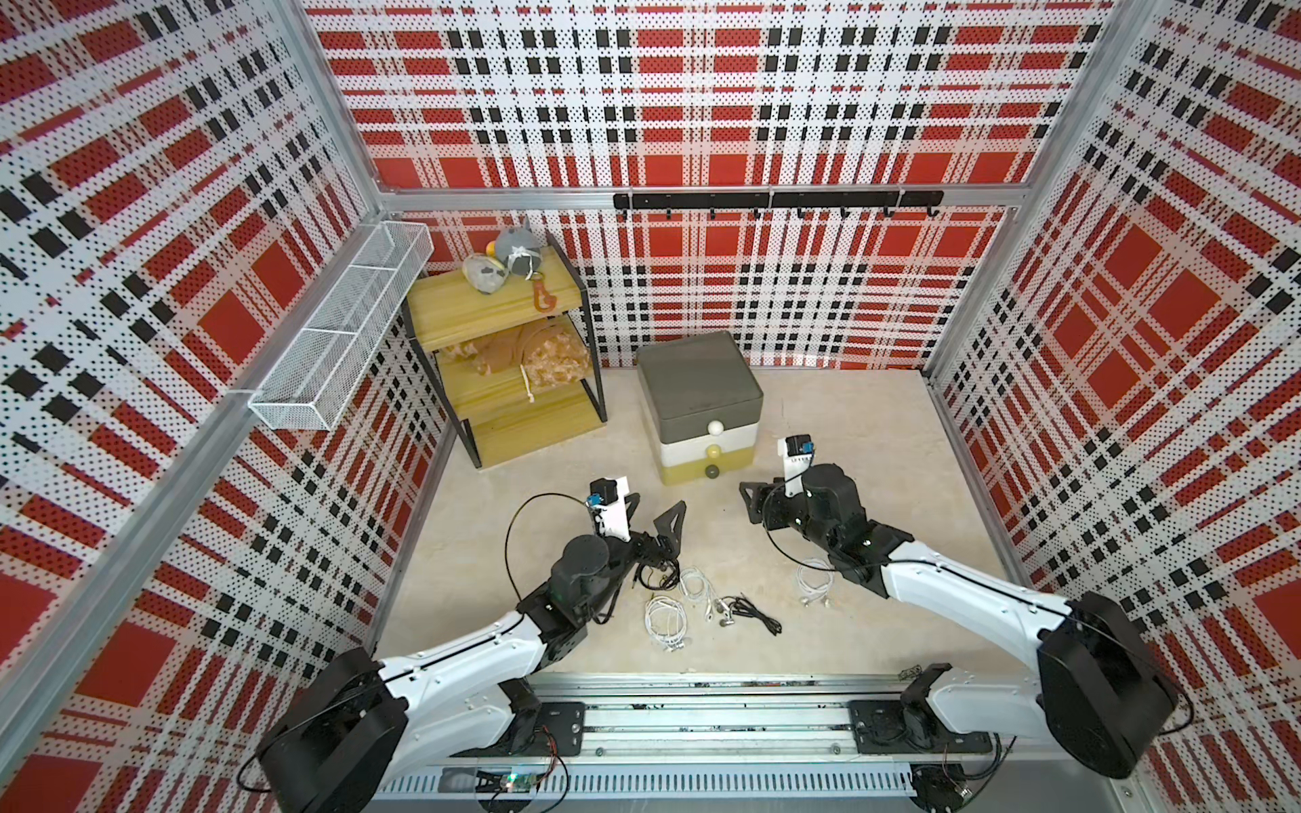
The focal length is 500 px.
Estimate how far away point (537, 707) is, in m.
0.680
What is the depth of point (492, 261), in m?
0.868
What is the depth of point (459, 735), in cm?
55.7
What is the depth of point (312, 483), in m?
0.768
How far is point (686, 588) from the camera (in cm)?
88.1
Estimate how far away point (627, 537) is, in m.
0.707
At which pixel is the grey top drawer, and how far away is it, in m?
(698, 384), 0.924 m
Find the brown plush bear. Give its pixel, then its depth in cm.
(551, 354), 90.0 cm
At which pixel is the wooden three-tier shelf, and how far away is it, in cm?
(505, 360), 91.7 cm
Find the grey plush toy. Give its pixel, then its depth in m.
(520, 251), 0.876 m
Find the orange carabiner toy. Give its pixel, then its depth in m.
(545, 303), 0.868 m
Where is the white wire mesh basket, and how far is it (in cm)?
(310, 386), 69.8 cm
